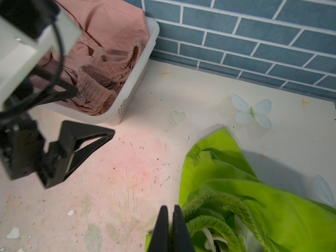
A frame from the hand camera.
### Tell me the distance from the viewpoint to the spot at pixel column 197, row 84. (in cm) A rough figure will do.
39

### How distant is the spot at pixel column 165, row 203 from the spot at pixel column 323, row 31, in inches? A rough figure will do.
18

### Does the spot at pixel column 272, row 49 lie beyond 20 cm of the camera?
yep

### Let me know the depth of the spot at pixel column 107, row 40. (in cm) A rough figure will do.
38

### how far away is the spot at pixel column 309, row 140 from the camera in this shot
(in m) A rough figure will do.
0.33

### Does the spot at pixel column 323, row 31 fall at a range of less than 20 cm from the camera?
nope

